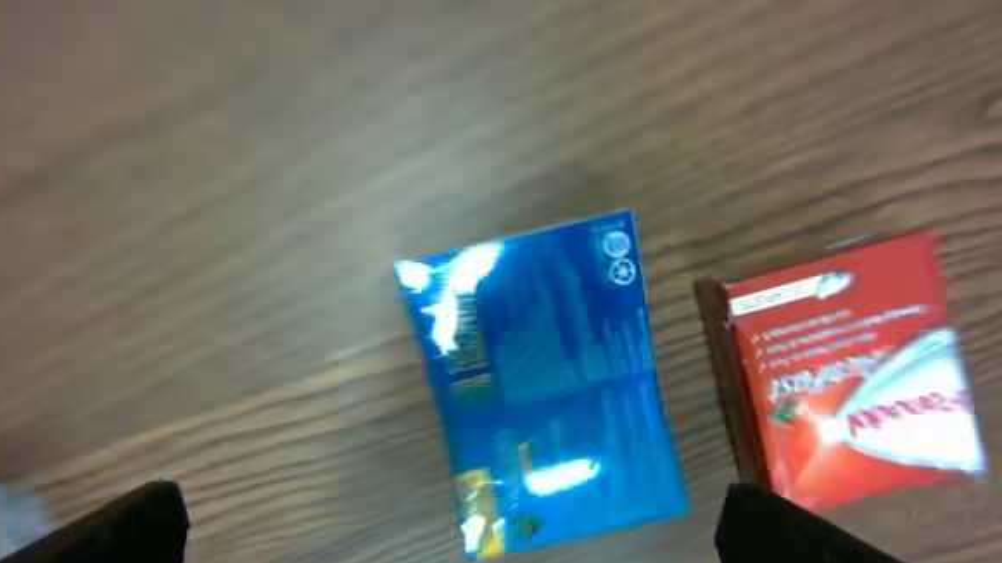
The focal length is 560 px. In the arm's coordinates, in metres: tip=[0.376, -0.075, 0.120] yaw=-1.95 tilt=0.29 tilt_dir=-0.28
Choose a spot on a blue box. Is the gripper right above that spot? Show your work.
Blue box: at (527, 308)
Where the gripper would land: (454, 368)
Offset right in the image: about 0.025 m
Offset up in the image: about 0.022 m
Image right, in the arm's axes = (cos(yaw), sin(yaw)) = (cos(-1.95), sin(-1.95)) = (-0.370, -0.929)
Image up, in the arm's axes = (-sin(yaw), cos(yaw)) = (0.929, -0.370)
Move = offset right * image right + offset up * image up = 0.025 * (-0.370, -0.929) + 0.022 * (0.929, -0.370) = (0.011, -0.031) m
Goal = tip + move = (0.376, -0.075) + (0.011, -0.031) = (0.387, -0.106) m
Length of the move = sqrt(0.011^2 + (-0.031)^2) = 0.033 m
Lined up (within 0.02 m)? 0.033 >= 0.02, so no
